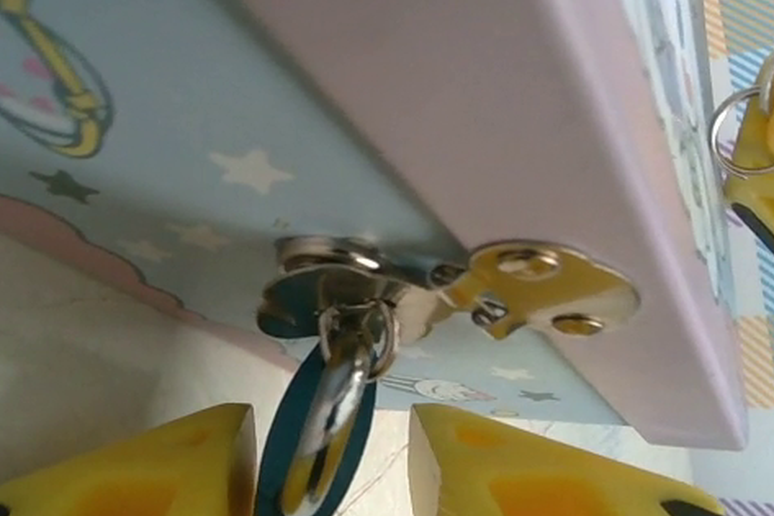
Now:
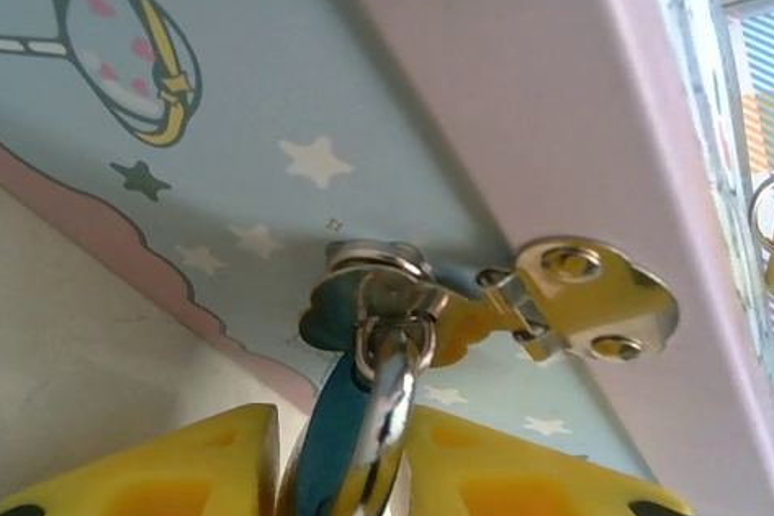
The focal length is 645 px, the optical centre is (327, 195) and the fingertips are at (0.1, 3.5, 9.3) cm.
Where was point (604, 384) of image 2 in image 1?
[566, 351]
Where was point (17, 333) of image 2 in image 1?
out of view
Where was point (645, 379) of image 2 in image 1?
[607, 346]
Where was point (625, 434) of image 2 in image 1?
[589, 384]
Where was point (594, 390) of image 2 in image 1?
[556, 353]
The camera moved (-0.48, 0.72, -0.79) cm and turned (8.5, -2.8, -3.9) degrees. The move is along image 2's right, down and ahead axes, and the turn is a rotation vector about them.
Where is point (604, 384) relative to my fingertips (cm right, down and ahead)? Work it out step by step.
In image 1: (566, 351)
Lens distortion: small
Without the rotation = (566, 351) rotated by (-8.5, 2.8, 3.9) degrees = (601, 480)
Parallax in y = 480 - 384 = 96 px
Pixels from centre = 480 - 195 = 285 px
Depth = (focal length * move down - pixels from centre * move ahead) / parallax = (645 * 0.72 - 285 * (-0.79)) / 96 = (464.4 - (-225.15)) / 96 = 689.55 / 96 = 7.2 cm
Right of the camera = (x - centre x) * depth / focal length = (604 - 327) * 7.2 / 645 = 3.1 cm
Down from the camera = (y - centre y) * depth / focal length = (384 - 195) * 7.2 / 645 = 2.1 cm
Offset = (right, down, depth) - fingertips = (3.1, 2.1, 7.2) - (0.1, 3.5, 9.3) = (3.0, -1.4, -2.1) cm
If I closed now, would that point be between the fingertips? no
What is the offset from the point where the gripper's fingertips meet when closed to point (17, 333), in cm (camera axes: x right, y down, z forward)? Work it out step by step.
In image 1: out of view, so can't triangulate
Depth ~ 7.9 cm
Right of the camera = (x - centre x) * depth / focal length = (17 - 327) * 7.9 / 645 = -3.8 cm
Down from the camera = (y - centre y) * depth / focal length = (333 - 195) * 7.9 / 645 = 1.7 cm
Offset = (right, down, depth) - fingertips = (-3.8, 1.7, 7.9) - (0.1, 3.5, 9.3) = (-3.9, -1.8, -1.4) cm
If I closed now, would that point be between the fingertips? no
